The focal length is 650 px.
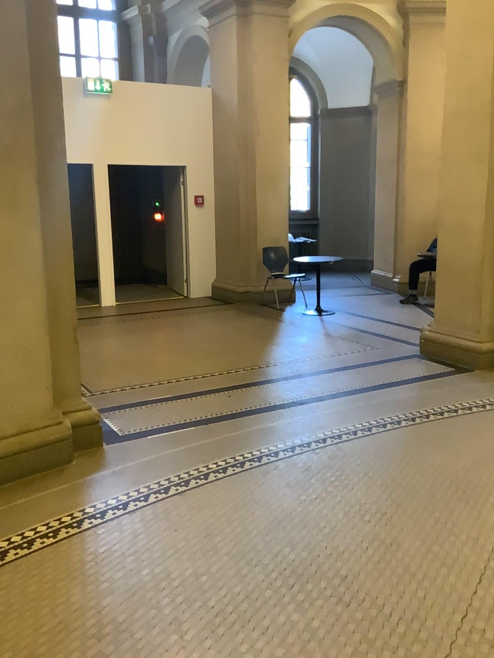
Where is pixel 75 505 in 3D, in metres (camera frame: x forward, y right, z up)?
(3.28, -0.85, -0.87)

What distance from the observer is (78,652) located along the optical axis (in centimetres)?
224

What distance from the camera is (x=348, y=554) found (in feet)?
9.17

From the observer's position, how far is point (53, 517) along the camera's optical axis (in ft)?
10.3

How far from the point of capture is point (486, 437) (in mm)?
4043

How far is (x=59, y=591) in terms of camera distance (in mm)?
2575

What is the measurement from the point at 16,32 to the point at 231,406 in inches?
107

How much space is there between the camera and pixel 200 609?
8.06ft

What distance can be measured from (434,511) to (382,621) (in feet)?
2.94

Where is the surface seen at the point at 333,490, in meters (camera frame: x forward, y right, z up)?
(3.40, 0.45, -0.83)

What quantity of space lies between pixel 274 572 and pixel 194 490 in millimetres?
860

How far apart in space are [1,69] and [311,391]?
3.00 metres

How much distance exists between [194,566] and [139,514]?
1.79 feet

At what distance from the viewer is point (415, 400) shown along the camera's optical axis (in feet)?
15.5

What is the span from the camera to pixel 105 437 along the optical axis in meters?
4.14

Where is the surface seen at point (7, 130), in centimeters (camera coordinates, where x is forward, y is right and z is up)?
(338, -125, 103)

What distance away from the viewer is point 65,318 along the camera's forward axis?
3.88 m

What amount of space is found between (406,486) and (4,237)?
8.15 ft
